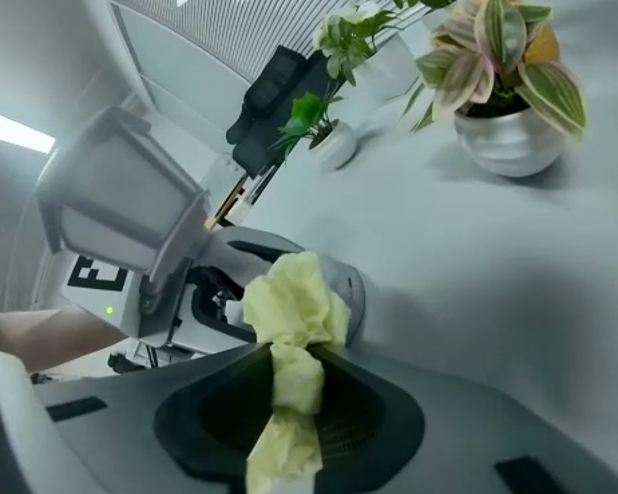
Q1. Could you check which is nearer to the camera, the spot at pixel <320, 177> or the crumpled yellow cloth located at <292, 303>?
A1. the crumpled yellow cloth located at <292, 303>

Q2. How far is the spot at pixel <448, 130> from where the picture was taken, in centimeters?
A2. around 14.2 centimeters

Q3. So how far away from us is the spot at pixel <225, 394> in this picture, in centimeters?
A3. around 6.0 centimeters

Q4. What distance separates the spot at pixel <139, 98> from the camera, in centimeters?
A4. around 204.5 centimeters

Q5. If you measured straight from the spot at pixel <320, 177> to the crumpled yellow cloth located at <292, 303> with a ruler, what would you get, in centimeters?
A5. around 23.0 centimeters

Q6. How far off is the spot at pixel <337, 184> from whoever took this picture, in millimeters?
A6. around 238 millimeters

